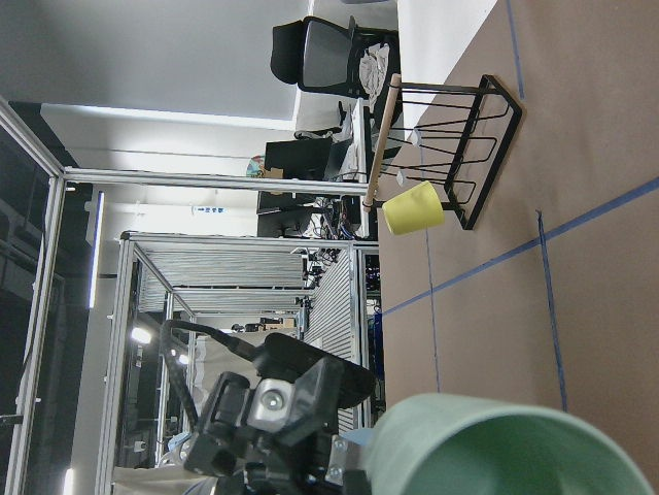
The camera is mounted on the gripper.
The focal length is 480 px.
[INFO] measured depth of the spot at pixel x=475, y=69 (m): 0.83
[INFO] the spot at pixel x=235, y=177 depth (from camera) (m): 1.39
[INFO] depth reading for the spot at pixel x=452, y=199 (m): 0.89
